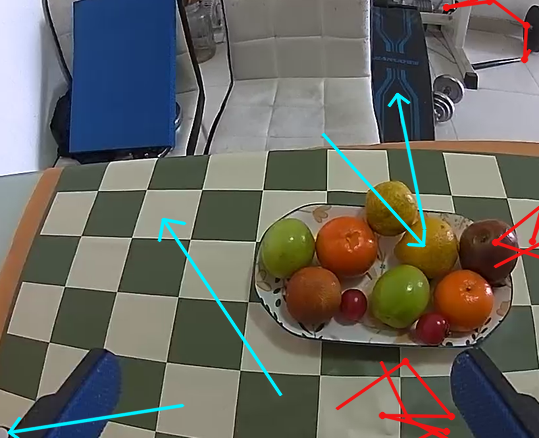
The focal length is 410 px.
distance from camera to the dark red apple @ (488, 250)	0.36 m.
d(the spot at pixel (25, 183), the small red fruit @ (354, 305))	0.55 m.
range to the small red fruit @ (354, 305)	0.38 m.
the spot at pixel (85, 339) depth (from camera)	0.42 m.
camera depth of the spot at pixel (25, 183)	0.58 m.
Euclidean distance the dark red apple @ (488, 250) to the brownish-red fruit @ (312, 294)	0.18 m.
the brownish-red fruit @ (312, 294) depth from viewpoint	0.36 m.
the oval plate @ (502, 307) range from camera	0.36 m.
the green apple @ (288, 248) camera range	0.40 m.
